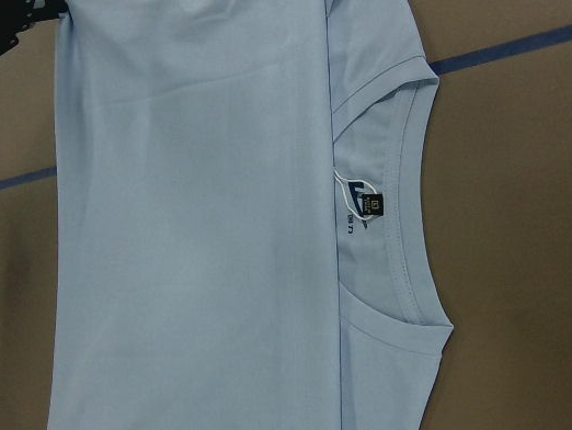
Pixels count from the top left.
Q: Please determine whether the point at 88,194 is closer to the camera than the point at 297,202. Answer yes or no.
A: no
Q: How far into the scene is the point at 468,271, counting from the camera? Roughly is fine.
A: 30 cm
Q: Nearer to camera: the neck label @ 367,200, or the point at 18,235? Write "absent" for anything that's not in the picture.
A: the neck label @ 367,200
